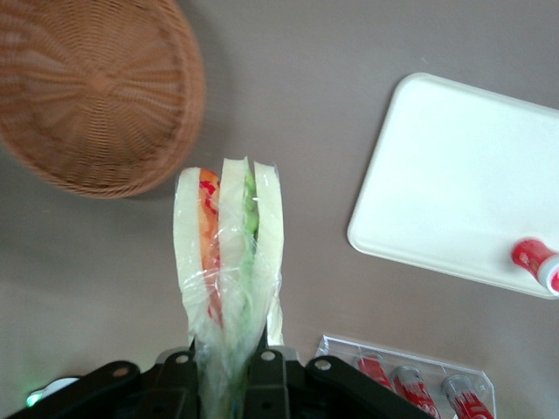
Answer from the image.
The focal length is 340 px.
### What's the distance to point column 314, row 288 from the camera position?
Roughly 22.0 inches.

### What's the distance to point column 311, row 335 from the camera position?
Roughly 23.2 inches.

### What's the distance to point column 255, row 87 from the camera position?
Roughly 18.1 inches.

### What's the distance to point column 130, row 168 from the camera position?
Roughly 18.7 inches.

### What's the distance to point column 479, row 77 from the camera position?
Roughly 17.6 inches.

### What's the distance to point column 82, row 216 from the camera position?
Roughly 20.9 inches.

